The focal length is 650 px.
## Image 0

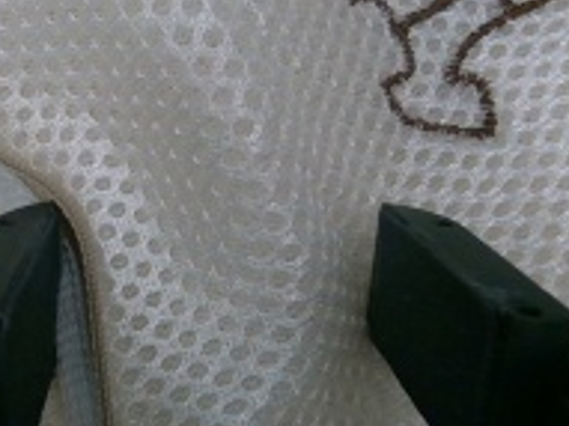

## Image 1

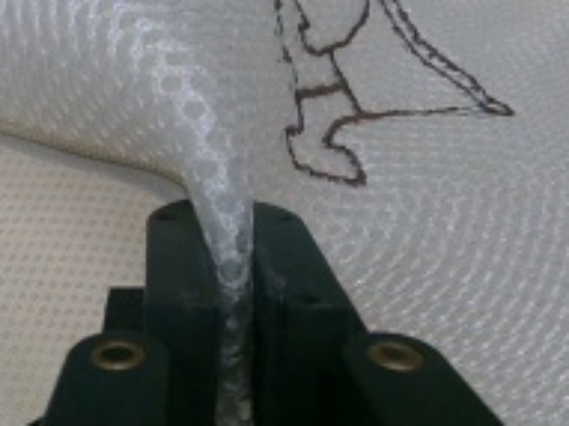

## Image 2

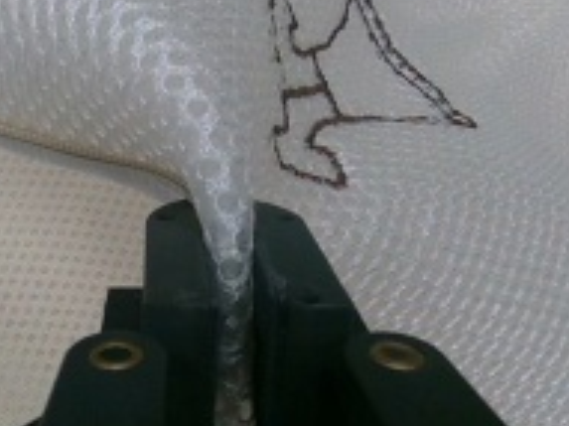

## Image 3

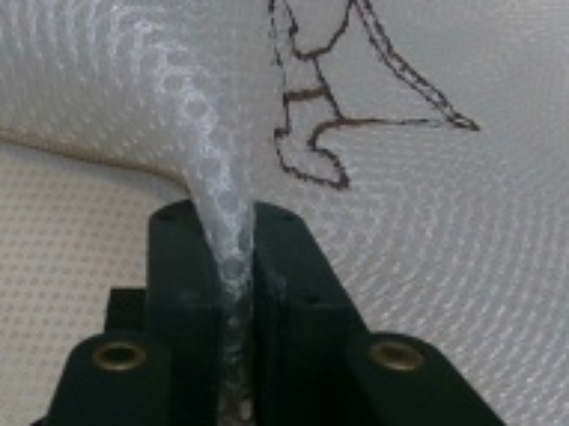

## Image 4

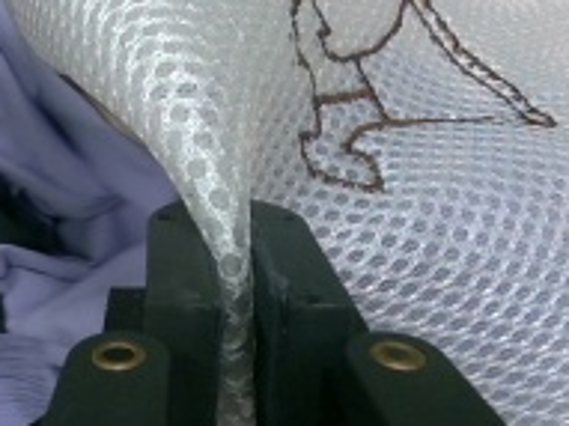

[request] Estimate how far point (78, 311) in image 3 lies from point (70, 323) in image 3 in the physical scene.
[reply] 0.4 cm
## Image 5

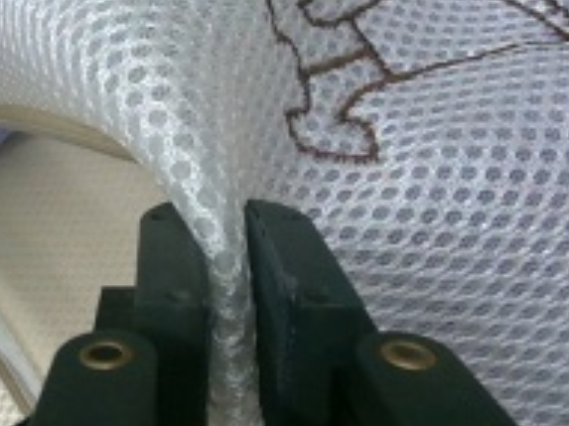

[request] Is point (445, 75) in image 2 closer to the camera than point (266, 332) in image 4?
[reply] no
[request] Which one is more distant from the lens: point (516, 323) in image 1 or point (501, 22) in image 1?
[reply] point (501, 22) in image 1
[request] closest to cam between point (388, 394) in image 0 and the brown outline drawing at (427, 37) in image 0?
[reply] point (388, 394) in image 0
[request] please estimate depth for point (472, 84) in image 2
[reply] 24.6 cm
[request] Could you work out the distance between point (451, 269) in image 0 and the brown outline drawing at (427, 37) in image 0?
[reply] 5.9 cm
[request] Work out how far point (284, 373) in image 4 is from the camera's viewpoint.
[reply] 7.6 cm
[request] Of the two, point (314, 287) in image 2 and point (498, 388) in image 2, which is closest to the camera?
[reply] point (314, 287) in image 2
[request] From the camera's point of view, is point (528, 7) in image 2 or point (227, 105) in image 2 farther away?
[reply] point (528, 7) in image 2
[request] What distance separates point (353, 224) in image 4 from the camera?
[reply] 14.5 cm
